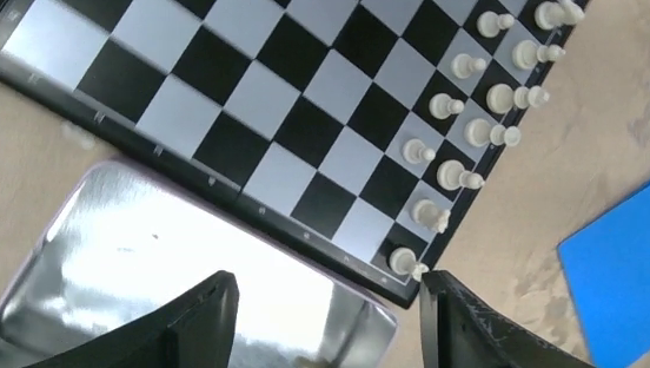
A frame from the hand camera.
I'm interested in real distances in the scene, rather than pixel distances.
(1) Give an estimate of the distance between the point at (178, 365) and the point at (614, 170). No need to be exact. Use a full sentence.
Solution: The estimated distance from the point at (614, 170) to the point at (178, 365) is 0.41 meters.
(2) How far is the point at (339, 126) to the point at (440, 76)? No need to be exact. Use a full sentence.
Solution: From the point at (339, 126) to the point at (440, 76) it is 0.08 meters.
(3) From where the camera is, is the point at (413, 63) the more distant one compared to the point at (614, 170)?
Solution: No.
